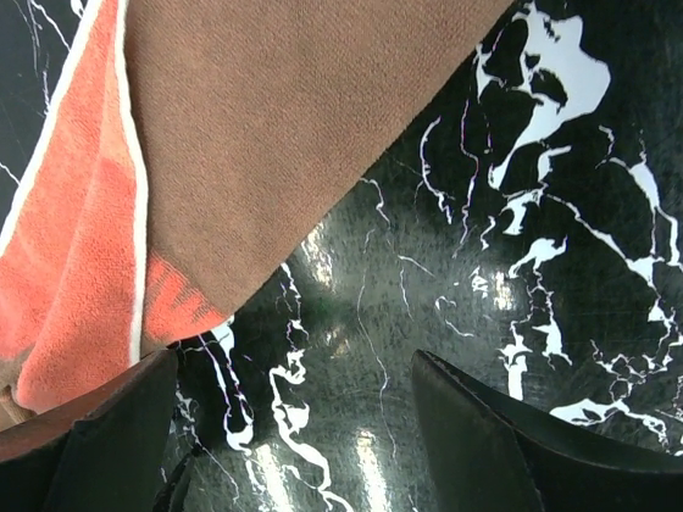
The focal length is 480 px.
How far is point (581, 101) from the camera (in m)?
0.156
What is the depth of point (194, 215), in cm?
22.6
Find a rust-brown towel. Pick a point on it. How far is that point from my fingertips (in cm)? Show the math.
Where the fingertips would meet: at (291, 360), depth: about 14.9 cm
Rust-brown towel: at (155, 213), depth: about 23.0 cm
Forward = object depth - fingertip depth = 23.0 - 14.9 = 8.1 cm
Right of the fingertips: about -6.7 cm
Down from the fingertips: about -6.0 cm
Total distance = sqrt(forward^2 + right^2 + down^2) = sqrt(8.1^2 + (-6.7)^2 + (-6.0)^2) = 12.1 cm
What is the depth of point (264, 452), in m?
0.290
